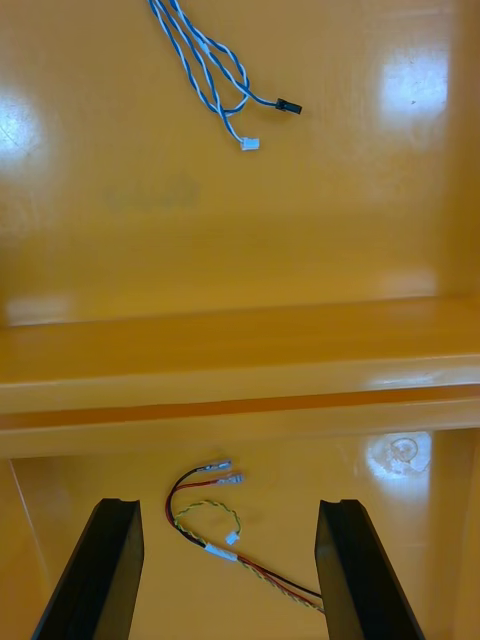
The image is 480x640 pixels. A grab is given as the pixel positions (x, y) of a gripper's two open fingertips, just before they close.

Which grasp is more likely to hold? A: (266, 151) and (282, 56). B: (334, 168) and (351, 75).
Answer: A

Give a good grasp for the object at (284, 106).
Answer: [[268, 133], [285, 75]]

